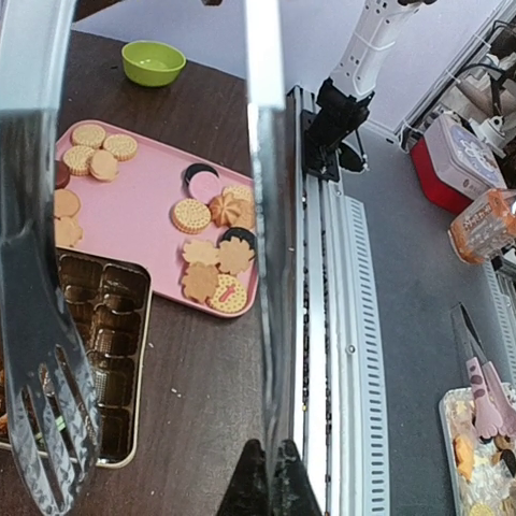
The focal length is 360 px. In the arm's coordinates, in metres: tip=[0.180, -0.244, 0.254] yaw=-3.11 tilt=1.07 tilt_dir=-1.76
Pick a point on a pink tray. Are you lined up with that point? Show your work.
Pink tray: at (124, 217)
Where the gripper would land if lowered straight down: (168, 473)
Gap right in the image ≈ -0.092 m
Gap up in the image ≈ 0.267 m
Image right, in the arm's axes = (cos(yaw), sin(yaw)) = (cos(-3.11), sin(-3.11)) = (-1.000, -0.032)
Image up, in the arm's axes = (-sin(yaw), cos(yaw)) = (0.032, -1.000)
Move = gap right * image right + gap up * image up = -0.092 * (-1.000, -0.032) + 0.267 * (0.032, -1.000) = (0.101, -0.264) m
Target = tip + move = (0.180, -0.244) + (0.101, -0.264) = (0.281, -0.508) m
Distance to move = sqrt(0.101^2 + (-0.264)^2) = 0.283 m
Lined up (within 0.02 m)? 0.283 >= 0.02, so no
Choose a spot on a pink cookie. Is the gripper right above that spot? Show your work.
Pink cookie: at (205, 185)
Where the gripper would land if lowered straight down: (168, 473)
Gap right in the image ≈ -0.002 m
Gap up in the image ≈ 0.340 m
Image right, in the arm's axes = (cos(yaw), sin(yaw)) = (cos(-3.11), sin(-3.11)) = (-1.000, -0.032)
Image up, in the arm's axes = (-sin(yaw), cos(yaw)) = (0.032, -1.000)
Move = gap right * image right + gap up * image up = -0.002 * (-1.000, -0.032) + 0.340 * (0.032, -1.000) = (0.013, -0.340) m
Target = tip + move = (0.180, -0.244) + (0.013, -0.340) = (0.193, -0.584) m
Distance to move = sqrt(0.013^2 + (-0.340)^2) = 0.340 m
Lined up (within 0.02 m)? 0.340 >= 0.02, so no
